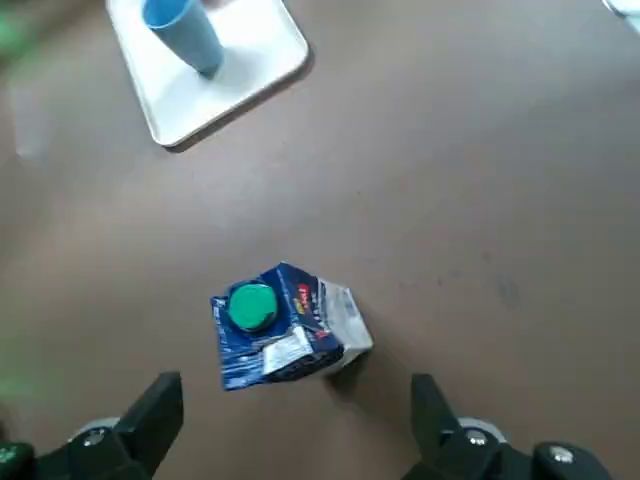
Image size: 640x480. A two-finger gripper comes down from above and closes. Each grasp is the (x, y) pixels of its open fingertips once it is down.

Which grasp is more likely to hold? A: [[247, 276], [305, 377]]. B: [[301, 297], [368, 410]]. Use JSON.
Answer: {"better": "A", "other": "finger_hits_object"}

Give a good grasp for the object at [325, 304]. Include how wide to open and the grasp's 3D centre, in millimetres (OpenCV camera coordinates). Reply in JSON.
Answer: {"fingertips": [[254, 275], [300, 379]], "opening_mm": 86, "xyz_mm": [-34, 63, 291]}

